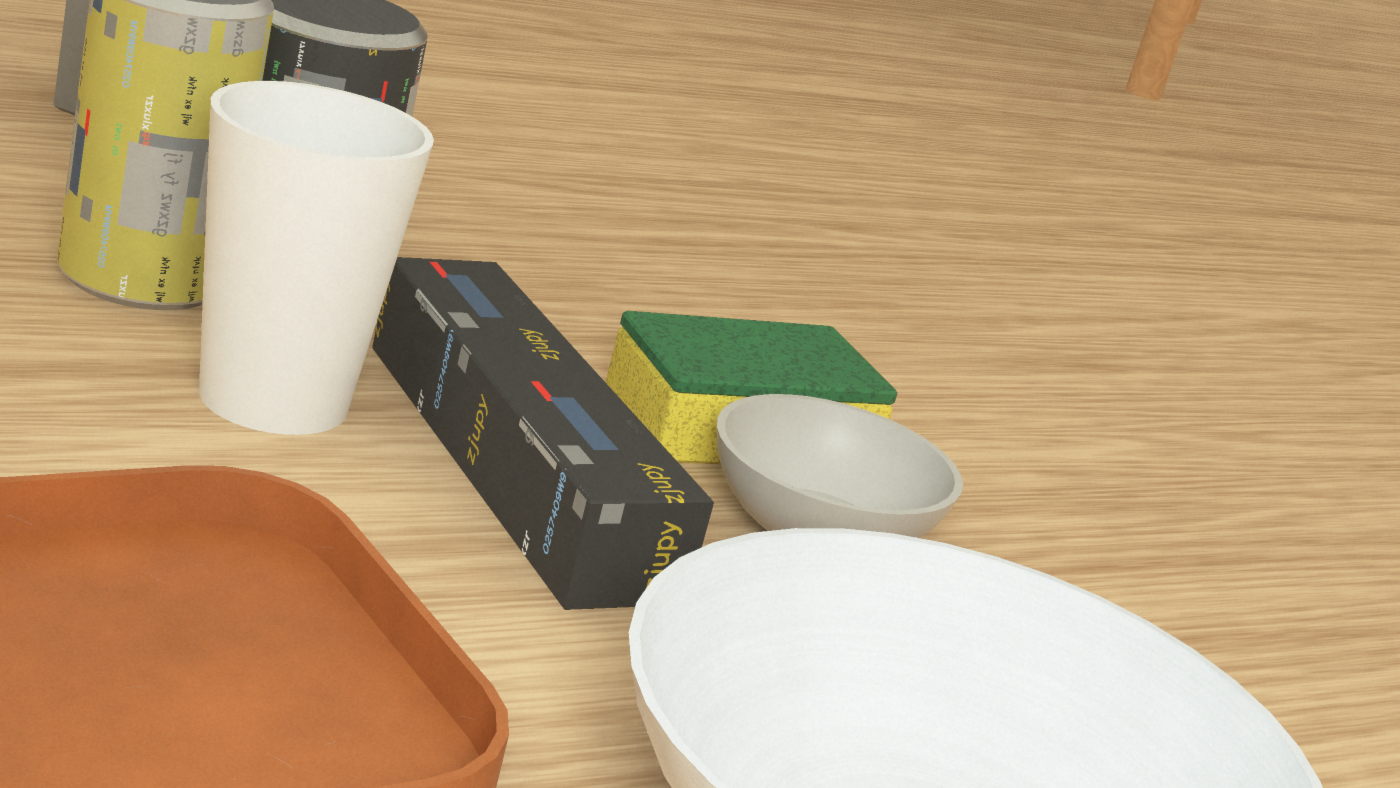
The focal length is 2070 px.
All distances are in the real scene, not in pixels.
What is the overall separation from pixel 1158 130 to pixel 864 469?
788mm

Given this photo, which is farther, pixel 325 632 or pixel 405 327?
pixel 405 327

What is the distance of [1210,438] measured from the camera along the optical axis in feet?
3.095

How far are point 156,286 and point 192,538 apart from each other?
176 millimetres

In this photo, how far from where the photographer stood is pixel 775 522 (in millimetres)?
722

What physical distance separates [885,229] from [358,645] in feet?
1.867

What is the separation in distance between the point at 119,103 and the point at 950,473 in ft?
1.090

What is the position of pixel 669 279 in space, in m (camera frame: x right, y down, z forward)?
(-0.014, -0.053, 0.962)

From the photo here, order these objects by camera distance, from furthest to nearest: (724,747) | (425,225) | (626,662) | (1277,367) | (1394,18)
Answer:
(1394,18) > (1277,367) > (425,225) > (626,662) > (724,747)

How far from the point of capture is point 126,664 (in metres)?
0.569

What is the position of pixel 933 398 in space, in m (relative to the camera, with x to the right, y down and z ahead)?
(0.102, 0.002, 0.906)

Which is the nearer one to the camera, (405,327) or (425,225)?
(405,327)

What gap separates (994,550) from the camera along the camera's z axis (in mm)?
779

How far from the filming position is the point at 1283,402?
3.325 ft

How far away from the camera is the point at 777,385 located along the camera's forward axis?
0.781 m

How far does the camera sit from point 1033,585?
64.0 cm

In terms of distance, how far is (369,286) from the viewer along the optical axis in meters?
0.711
